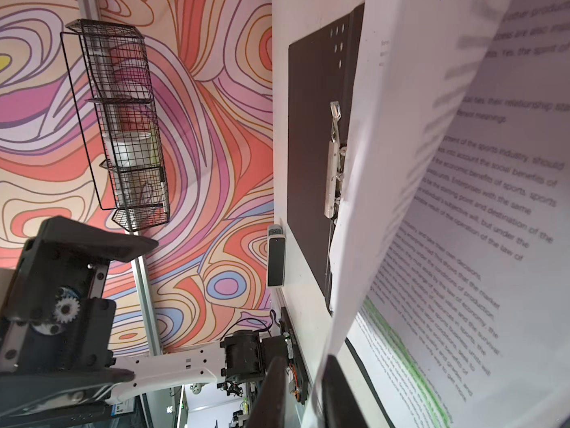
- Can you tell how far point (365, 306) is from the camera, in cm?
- The camera is 25.3 cm from point (365, 306).
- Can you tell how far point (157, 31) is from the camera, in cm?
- The camera is 62.9 cm from point (157, 31).
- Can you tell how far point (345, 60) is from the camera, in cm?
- The camera is 26.3 cm from point (345, 60).
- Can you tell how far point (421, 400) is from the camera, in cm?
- The camera is 18.4 cm from point (421, 400).
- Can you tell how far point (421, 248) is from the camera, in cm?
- The camera is 17.3 cm from point (421, 248).
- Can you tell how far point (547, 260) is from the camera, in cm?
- The camera is 10.2 cm from point (547, 260).
